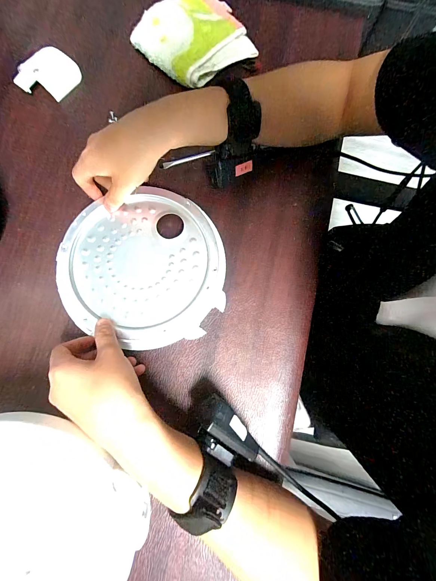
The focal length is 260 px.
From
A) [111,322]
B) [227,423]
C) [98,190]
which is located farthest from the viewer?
[98,190]

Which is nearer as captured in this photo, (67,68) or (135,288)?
(135,288)

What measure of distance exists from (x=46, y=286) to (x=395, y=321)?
37.4cm

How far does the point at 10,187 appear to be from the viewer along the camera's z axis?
339 mm

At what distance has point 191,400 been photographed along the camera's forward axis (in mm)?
287

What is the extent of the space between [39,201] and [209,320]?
271mm

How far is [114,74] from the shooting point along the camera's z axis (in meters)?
0.379

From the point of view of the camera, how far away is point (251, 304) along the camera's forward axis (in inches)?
12.37

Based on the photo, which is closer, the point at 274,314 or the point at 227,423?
the point at 227,423

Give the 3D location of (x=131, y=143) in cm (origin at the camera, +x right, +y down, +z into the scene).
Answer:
(-8.4, -14.4, 25.1)

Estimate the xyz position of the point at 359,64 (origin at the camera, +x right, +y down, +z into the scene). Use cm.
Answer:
(15.2, -24.3, 27.5)

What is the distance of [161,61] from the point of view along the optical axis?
1.198 ft

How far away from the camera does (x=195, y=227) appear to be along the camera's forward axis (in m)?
0.314

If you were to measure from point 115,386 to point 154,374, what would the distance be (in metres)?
0.088

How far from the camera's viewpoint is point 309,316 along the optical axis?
0.313 meters

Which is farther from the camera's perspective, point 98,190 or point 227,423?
point 98,190

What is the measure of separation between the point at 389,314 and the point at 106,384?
241mm

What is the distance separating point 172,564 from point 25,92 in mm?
611

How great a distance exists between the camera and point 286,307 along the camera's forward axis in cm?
31.3

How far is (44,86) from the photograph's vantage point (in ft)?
1.180

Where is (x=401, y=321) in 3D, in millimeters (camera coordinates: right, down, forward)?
(145, 25, 202)

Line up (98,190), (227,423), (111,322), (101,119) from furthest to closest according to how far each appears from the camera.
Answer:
(101,119), (98,190), (111,322), (227,423)

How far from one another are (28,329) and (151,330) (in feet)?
0.512
